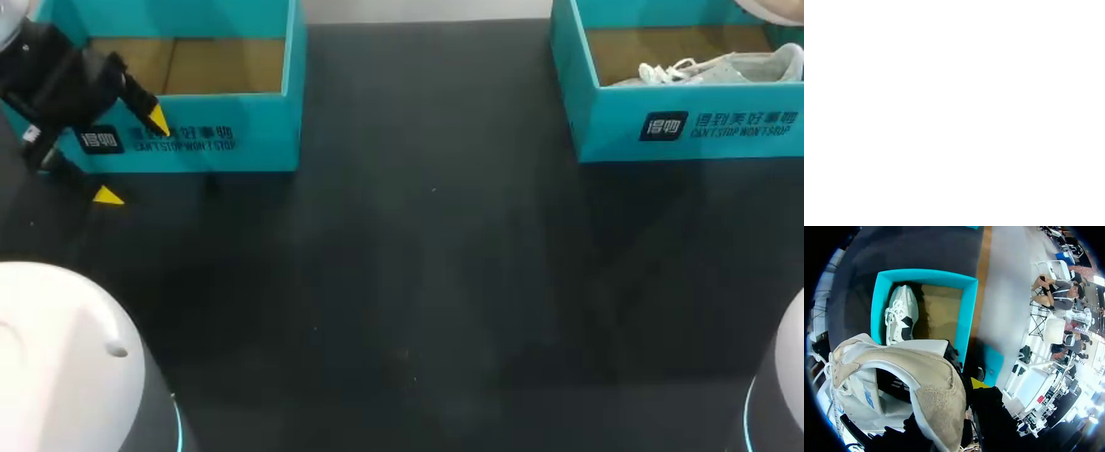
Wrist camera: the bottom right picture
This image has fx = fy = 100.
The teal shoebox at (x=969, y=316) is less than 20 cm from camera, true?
No.
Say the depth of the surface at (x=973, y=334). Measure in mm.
1266
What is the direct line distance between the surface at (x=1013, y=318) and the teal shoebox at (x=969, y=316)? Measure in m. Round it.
0.55
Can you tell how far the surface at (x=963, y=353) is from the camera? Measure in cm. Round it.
31
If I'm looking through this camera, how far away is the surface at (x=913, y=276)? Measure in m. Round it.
0.23
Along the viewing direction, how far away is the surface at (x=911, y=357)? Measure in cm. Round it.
8
